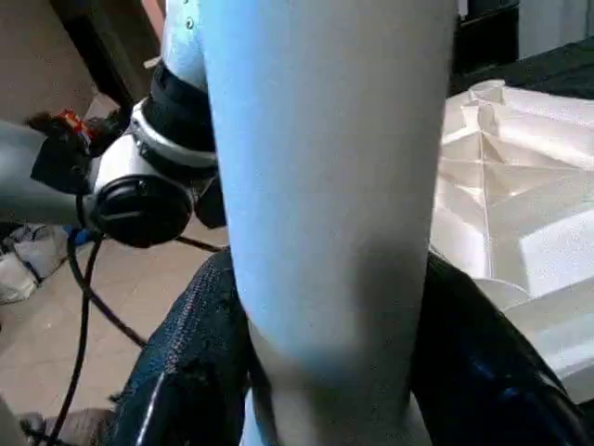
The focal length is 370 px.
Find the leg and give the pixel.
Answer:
(334, 187)

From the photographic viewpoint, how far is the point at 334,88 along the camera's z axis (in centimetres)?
4.5

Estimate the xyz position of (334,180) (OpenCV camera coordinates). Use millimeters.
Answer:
(5, -7, 50)

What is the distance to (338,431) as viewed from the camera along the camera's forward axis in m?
0.075

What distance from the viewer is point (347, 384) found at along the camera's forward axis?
0.226 ft

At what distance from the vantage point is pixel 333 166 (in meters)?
0.050

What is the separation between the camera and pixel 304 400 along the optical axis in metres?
0.072

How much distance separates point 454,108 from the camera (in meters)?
0.661

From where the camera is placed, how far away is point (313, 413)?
0.073 metres

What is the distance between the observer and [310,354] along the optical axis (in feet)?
0.217
